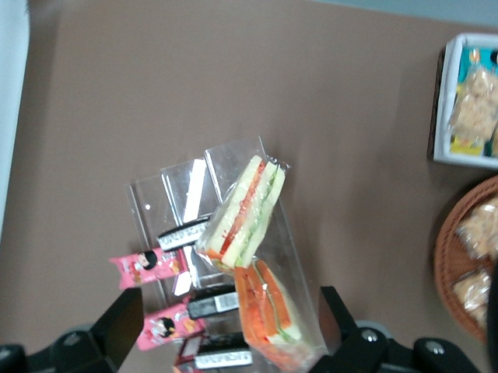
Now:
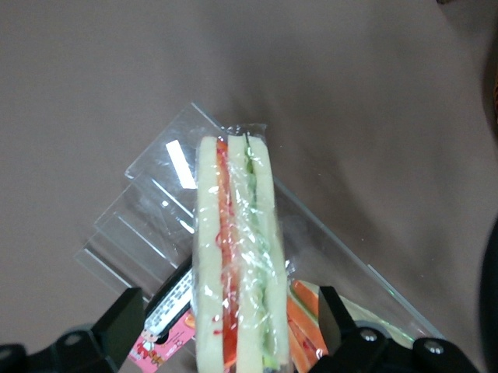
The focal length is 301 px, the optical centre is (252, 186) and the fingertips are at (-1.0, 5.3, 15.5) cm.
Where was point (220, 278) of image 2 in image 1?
[234, 218]
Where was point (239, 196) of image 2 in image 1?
[260, 191]
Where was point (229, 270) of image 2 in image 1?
[240, 217]
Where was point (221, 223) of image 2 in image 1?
[246, 197]
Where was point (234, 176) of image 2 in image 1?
[262, 181]
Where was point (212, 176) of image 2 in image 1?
[251, 174]
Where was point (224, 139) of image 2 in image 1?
[265, 162]
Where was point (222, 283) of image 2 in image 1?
[234, 220]
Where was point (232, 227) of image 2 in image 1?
[250, 202]
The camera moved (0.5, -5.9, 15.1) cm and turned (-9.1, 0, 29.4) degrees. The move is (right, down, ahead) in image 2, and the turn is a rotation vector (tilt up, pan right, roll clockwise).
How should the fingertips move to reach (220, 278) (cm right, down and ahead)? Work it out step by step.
Match in image 1: (234, 218)
Lens distortion: small
Without the rotation = (234, 218) rotated by (9.1, 0, -29.4) degrees = (240, 177)
Shift in y = 177 - 278 = -101 px
Pixels from centre = 177 - 186 = -9 px
Depth = (focal length * move down - pixels from centre * move ahead) / shift = (301 * (-5.9) - (-9) * 15.1) / (-101) = (-1775.9 - (-135.9)) / (-101) = -1640 / (-101) = 16.2 cm
Right of the camera = (x - centre x) * depth / focal length = (220 - 252) * 16.2 / 301 = -1.7 cm
Down from the camera = (y - centre y) * depth / focal length = (278 - 186) * 16.2 / 301 = 5.0 cm
From the fingertips = (right, down, depth) - fingertips = (-1.7, 5.0, 16.2) - (-1.0, 5.3, 15.5) = (-0.7, -0.3, 0.7) cm
Between the fingers? maybe
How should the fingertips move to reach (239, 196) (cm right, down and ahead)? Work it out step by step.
Match in image 1: (260, 191)
Lens distortion: small
Without the rotation = (260, 191) rotated by (9.1, 0, -29.4) degrees = (249, 140)
Shift in y = 140 - 196 = -56 px
Pixels from centre = 140 - 186 = -46 px
Depth = (focal length * move down - pixels from centre * move ahead) / shift = (301 * (-5.9) - (-46) * 15.1) / (-56) = (-1775.9 - (-694.6)) / (-56) = -1081.3 / (-56) = 19.3 cm
Right of the camera = (x - centre x) * depth / focal length = (239 - 252) * 19.3 / 301 = -0.8 cm
Down from the camera = (y - centre y) * depth / focal length = (196 - 186) * 19.3 / 301 = 0.6 cm
From the fingertips = (right, down, depth) - fingertips = (-0.8, 0.6, 19.3) - (-1.0, 5.3, 15.5) = (0.2, -4.7, 3.8) cm
Between the fingers? no
